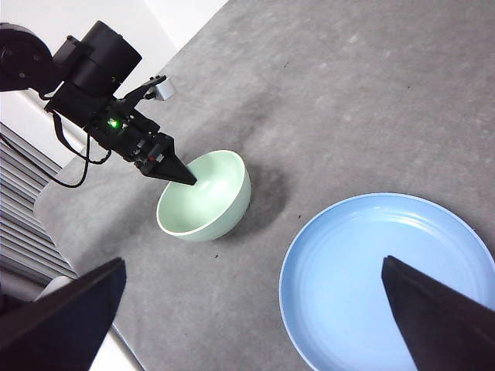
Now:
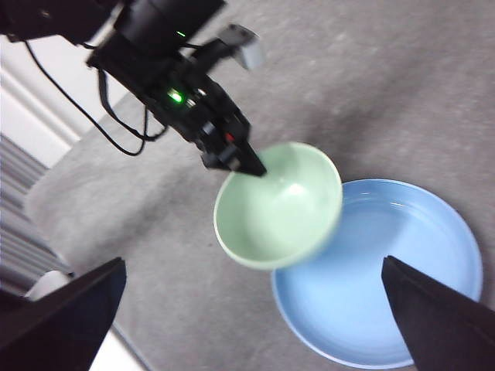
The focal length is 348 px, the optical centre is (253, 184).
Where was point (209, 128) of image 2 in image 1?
moved
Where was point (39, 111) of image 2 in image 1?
hidden
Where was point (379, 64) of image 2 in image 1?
[393, 65]
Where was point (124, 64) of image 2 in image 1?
moved
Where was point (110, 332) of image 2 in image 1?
[115, 343]
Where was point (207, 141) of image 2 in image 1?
moved
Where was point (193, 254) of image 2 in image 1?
[198, 264]
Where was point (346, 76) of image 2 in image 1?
[359, 78]
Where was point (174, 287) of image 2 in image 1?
[179, 298]
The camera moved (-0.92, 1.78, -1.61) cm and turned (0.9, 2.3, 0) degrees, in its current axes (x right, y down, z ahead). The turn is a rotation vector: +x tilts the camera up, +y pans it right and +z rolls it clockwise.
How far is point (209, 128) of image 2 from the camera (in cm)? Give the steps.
Same point in image 1: it moved, so can't triangulate
Depth by eye ≈ 33.3 cm
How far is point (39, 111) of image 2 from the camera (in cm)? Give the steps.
Same point in image 1: hidden, so can't triangulate
Depth by eye ≈ 129.6 cm
